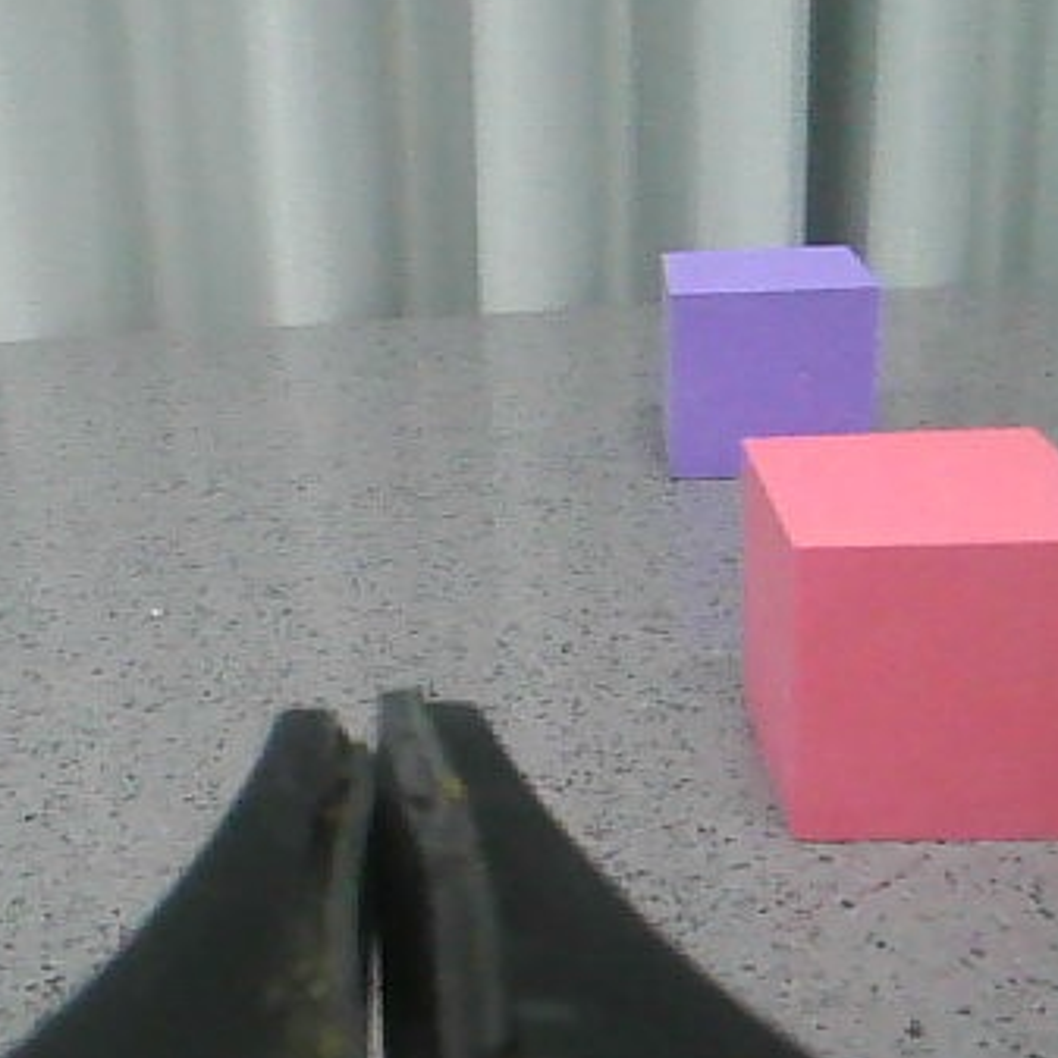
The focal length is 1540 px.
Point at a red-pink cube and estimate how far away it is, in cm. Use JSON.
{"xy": [943, 582], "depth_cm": 27.2}
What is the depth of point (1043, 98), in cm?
70.4
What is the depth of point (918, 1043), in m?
0.239
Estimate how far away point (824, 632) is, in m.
0.278
